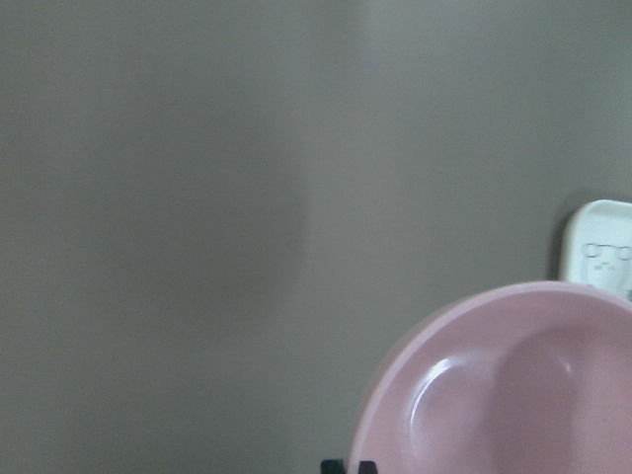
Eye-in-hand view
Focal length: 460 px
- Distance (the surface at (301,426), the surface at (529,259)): 210 mm
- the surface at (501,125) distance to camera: 337 mm
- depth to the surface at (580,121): 364 mm
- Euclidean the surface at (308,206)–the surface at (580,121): 238 mm
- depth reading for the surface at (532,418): 205 mm
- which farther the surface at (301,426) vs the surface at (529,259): the surface at (529,259)
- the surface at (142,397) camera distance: 258 mm
